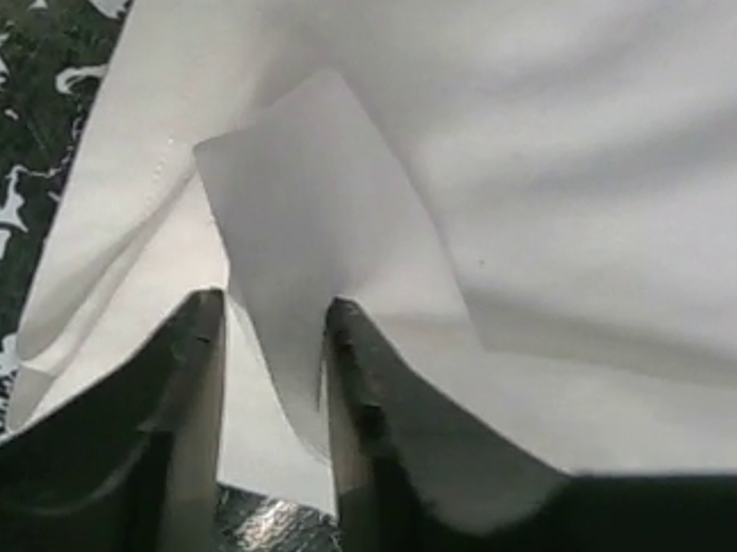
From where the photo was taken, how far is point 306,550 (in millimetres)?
259

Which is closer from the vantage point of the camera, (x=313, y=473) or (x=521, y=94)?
(x=521, y=94)

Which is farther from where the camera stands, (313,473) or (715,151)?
(313,473)

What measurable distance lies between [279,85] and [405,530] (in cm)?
10.2

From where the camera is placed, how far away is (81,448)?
0.081m

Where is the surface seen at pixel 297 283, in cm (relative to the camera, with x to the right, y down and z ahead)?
(-1.3, 0.1, 15.6)

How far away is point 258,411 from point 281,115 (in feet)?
0.276

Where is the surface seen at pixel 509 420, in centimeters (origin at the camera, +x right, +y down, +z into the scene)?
(3.1, 3.2, 20.5)

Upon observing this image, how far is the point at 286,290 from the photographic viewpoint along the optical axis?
0.155 m

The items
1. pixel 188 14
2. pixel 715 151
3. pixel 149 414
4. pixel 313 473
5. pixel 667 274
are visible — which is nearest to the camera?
pixel 149 414

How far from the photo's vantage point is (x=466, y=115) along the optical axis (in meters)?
0.165

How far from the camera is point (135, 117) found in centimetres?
16.0

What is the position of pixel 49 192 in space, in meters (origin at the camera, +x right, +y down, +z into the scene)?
(-0.064, -0.017, 0.172)

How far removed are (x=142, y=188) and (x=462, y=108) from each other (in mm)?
63

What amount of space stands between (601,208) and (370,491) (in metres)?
0.102

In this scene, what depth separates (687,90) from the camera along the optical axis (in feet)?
0.540

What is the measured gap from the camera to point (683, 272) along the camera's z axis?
193 mm

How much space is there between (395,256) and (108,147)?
0.192 feet

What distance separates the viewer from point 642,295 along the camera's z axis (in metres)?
0.197

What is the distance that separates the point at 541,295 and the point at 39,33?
4.54 inches

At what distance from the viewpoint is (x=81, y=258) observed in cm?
18.3

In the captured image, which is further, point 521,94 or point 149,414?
point 521,94

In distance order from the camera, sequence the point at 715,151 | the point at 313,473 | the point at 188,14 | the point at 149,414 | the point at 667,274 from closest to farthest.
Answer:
the point at 149,414, the point at 188,14, the point at 715,151, the point at 667,274, the point at 313,473
